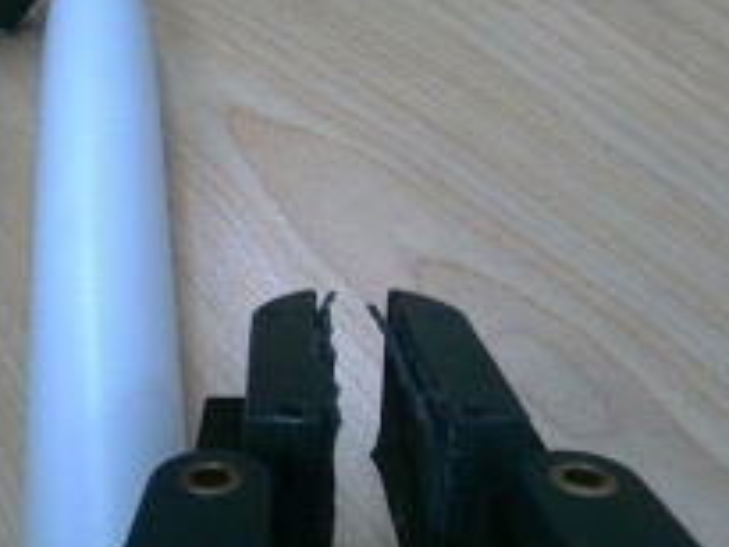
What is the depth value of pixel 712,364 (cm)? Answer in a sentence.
Pixel 712,364 appears at a camera distance of 13.3 cm.

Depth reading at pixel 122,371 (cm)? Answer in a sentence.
Pixel 122,371 sits 12.1 cm from the camera.

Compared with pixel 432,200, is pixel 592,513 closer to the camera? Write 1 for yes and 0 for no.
1

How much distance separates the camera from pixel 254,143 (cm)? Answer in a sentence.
Pixel 254,143 is at a depth of 16.4 cm.

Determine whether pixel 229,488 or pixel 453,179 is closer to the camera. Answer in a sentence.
Of the two, pixel 229,488 and pixel 453,179, the one nearest the camera is pixel 229,488.

